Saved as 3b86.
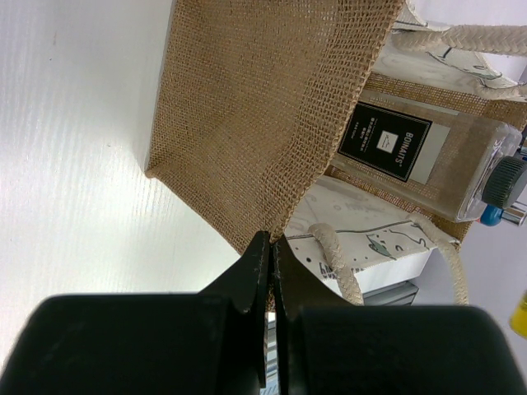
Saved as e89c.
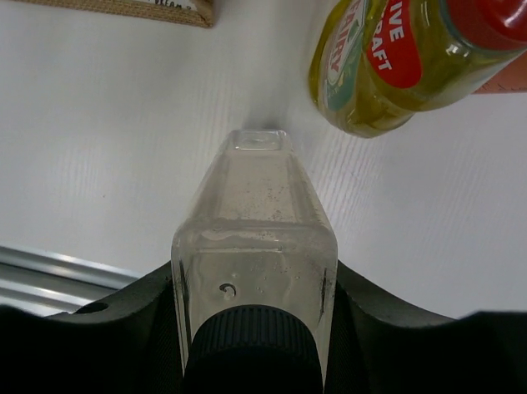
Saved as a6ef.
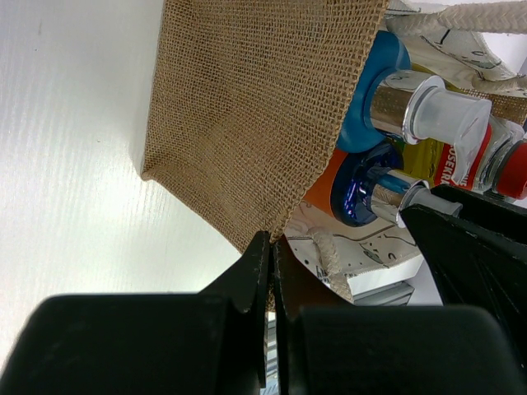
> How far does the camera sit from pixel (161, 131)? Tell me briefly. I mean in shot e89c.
The distance from the camera to pixel (161, 131) is 0.265 m.
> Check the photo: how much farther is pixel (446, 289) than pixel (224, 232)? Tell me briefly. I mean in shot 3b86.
The difference in camera distance, pixel (446, 289) minus pixel (224, 232), is 0.568 m.
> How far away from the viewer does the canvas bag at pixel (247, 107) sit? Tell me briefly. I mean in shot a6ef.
The z-distance from the camera to the canvas bag at pixel (247, 107) is 0.146 m.
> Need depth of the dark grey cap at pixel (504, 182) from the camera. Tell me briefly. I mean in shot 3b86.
The distance between the lens and the dark grey cap at pixel (504, 182) is 0.211 m.
